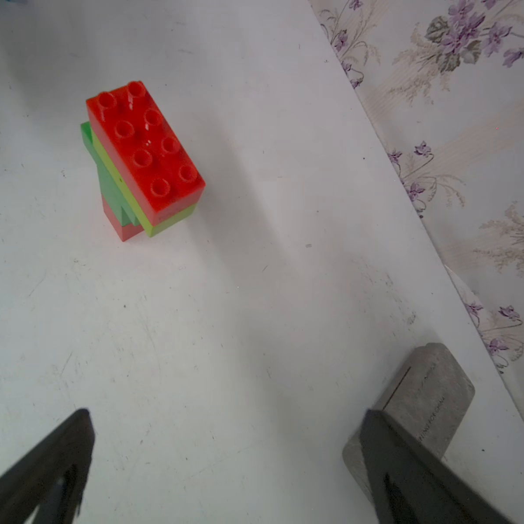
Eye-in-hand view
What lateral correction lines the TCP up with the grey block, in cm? 20.7 cm to the right
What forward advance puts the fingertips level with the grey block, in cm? 15.0 cm
